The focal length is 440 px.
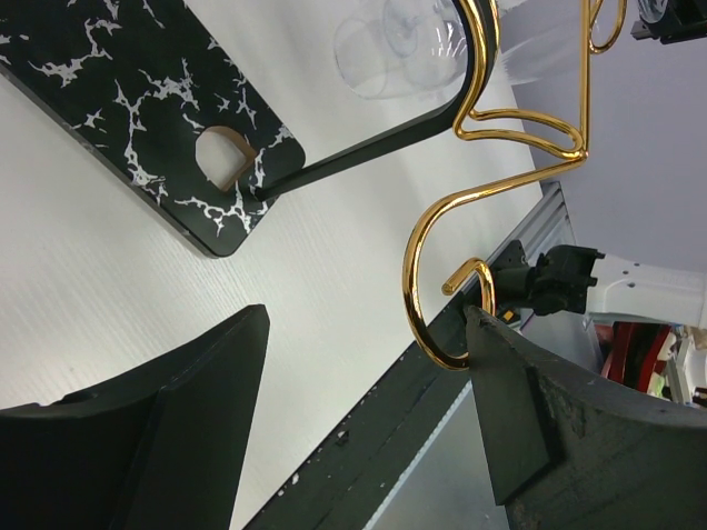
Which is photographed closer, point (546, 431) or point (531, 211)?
point (546, 431)

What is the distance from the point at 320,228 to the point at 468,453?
39.8cm

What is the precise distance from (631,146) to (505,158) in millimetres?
226

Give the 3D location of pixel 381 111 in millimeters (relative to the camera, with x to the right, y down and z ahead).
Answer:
(34, -184, 521)

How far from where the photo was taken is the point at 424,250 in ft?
1.854

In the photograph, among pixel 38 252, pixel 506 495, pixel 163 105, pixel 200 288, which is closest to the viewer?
pixel 506 495

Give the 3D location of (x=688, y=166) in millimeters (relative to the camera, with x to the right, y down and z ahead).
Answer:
(544, -161, 688)

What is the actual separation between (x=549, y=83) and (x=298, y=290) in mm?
612

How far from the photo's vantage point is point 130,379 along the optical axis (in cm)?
8.6

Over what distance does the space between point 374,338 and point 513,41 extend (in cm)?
59.1

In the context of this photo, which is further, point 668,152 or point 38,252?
point 668,152

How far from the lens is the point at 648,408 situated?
0.066m

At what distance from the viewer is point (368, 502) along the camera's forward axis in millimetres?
482

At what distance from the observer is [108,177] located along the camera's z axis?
32.5 centimetres

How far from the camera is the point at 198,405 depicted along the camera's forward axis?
0.302ft

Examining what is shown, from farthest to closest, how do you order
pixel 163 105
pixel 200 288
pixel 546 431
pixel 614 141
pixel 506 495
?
1. pixel 614 141
2. pixel 200 288
3. pixel 163 105
4. pixel 506 495
5. pixel 546 431

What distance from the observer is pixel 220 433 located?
0.105 meters

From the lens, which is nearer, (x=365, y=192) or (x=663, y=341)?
(x=365, y=192)

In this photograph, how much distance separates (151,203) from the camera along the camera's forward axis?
13.23 inches

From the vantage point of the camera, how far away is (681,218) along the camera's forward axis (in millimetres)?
734

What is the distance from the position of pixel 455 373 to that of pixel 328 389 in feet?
0.713

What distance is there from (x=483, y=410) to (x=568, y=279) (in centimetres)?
48.6

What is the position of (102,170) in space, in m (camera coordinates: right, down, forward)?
(-0.185, -0.070, 0.322)
